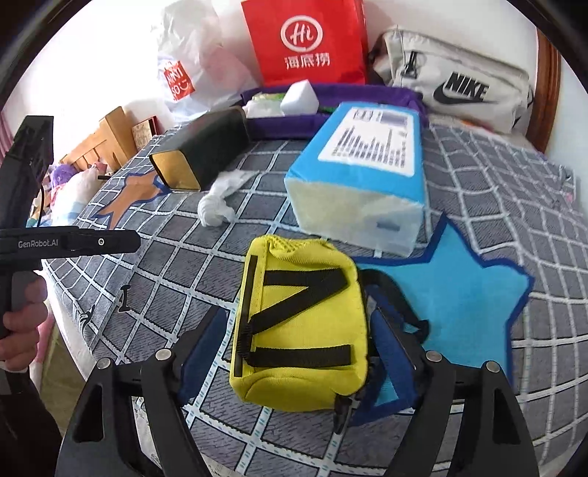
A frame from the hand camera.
Order point x=283, y=121 and point x=328, y=437 by distance to the camera: which is closest?
Answer:
point x=328, y=437
Let me check the distance from point x=456, y=187 to point x=182, y=355. Use inches. Leave out the unit.
Answer:
10.1
In this picture, how far from the camera is point x=182, y=355? Use inches. Leave out the unit.
Answer:
2.7
which is deeper point x=456, y=187 or point x=380, y=212
Answer:
point x=456, y=187
Tell me how far it is between point x=328, y=437 and point x=380, y=212. Use inches. Leave out the unit.
Answer:
5.2
